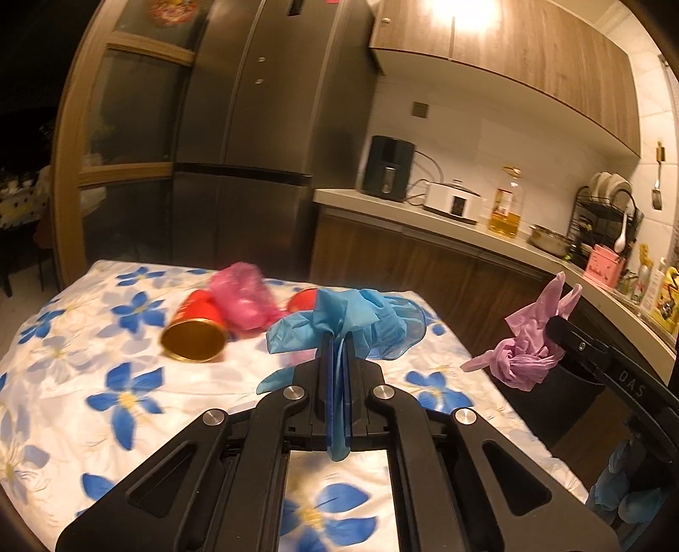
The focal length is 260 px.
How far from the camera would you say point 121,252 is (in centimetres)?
93.8

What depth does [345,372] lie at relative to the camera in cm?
9.3

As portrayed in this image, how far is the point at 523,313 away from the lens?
169 mm

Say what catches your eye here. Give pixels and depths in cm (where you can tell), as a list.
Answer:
- crumpled blue glove (352, 316): 12.9 cm
- crumpled pink bag (244, 299): 31.7 cm
- purple glove (524, 353): 15.5 cm
- dish rack (603, 212)
- flowered tablecloth (127, 382): 19.2 cm

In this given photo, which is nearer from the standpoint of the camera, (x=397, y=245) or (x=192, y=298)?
(x=192, y=298)

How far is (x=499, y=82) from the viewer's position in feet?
2.539

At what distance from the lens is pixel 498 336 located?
889mm

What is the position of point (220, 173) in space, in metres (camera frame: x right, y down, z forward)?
(-0.463, -0.412, 0.901)

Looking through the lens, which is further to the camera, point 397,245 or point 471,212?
point 471,212

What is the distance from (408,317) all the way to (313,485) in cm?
15.9

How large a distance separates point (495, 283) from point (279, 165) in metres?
0.868

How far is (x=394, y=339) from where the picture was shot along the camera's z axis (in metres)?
0.144

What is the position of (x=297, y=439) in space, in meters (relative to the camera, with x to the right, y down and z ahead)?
(-0.011, 0.046, 0.064)

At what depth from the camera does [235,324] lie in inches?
12.24

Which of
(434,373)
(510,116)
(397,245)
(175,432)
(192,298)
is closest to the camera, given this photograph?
(175,432)

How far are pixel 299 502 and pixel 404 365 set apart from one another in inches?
9.20

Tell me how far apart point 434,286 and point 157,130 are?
4.710 feet

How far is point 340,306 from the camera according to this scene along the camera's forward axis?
0.132 metres
